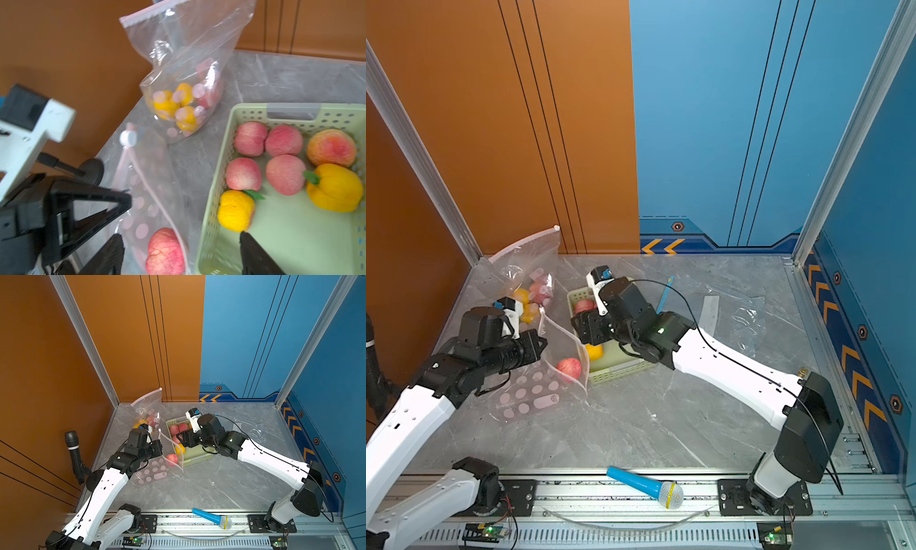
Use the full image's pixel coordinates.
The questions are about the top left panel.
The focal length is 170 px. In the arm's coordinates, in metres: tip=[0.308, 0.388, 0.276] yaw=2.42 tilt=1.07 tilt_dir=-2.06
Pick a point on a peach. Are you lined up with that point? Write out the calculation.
Peach: at (165, 256)
Where the gripper would land if lowered vertically: (236, 254)
Gap right in the picture ≈ -0.072 m
Gap up in the picture ≈ -0.005 m
Picture right, in the arm's axes = (cos(yaw), sin(yaw)) = (cos(2.42), sin(2.42)) = (-0.751, 0.661)
Picture up, in the arm's axes = (-sin(yaw), cos(yaw)) = (-0.661, -0.751)
Move = gap right × picture right + gap up × picture up = -0.072 × (-0.751, 0.661) + (-0.005) × (-0.661, -0.751) = (0.057, -0.044) m
Goal = tip + move = (0.308, 0.388) + (0.057, -0.044) = (0.365, 0.344) m
Distance to move = √(0.057² + (-0.044)²) = 0.072 m
Lined up (within 0.02 m)? 0.072 ≥ 0.02, so no
